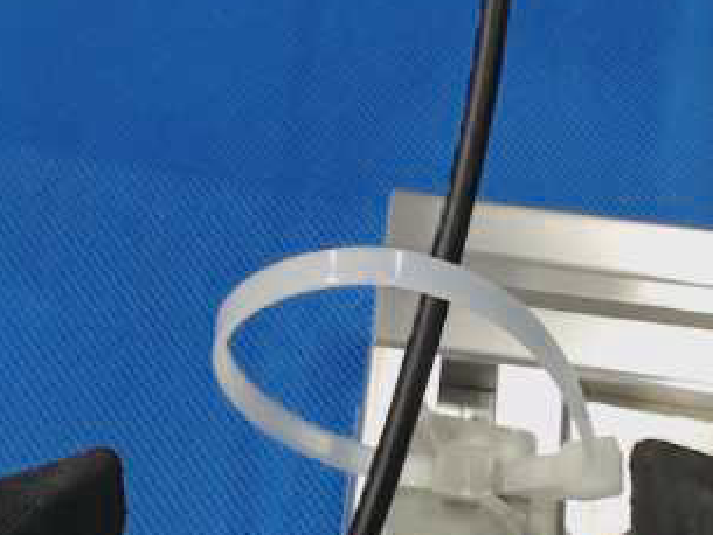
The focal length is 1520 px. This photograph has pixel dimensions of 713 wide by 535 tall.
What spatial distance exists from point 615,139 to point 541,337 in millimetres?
108

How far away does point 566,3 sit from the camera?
0.28 metres

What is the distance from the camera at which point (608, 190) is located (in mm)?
260

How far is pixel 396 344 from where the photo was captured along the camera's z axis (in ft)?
0.69

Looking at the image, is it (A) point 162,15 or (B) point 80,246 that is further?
(A) point 162,15

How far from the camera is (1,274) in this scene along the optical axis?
0.804 ft

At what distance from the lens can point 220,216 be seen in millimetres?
253

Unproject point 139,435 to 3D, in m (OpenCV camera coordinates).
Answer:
(-0.033, 0.026, 0.231)

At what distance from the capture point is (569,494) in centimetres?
19.4

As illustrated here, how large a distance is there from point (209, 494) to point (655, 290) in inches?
2.85

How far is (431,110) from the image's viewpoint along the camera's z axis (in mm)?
267

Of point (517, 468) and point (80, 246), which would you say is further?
point (80, 246)

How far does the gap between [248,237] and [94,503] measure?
0.359 ft

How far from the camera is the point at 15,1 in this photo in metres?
0.28

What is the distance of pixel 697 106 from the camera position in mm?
271

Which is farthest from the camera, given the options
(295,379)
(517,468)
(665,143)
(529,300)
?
(665,143)

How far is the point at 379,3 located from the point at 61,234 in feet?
0.24

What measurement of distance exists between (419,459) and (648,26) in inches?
4.63

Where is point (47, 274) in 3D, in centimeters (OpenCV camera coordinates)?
(-4.9, 0.1, 24.5)

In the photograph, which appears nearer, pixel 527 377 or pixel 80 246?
pixel 527 377

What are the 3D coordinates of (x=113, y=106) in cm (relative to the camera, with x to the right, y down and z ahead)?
(-4.1, -2.7, 26.4)

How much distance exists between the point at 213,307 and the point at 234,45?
0.176ft

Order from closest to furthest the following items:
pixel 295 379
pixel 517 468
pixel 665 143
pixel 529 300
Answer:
pixel 517 468 < pixel 529 300 < pixel 295 379 < pixel 665 143
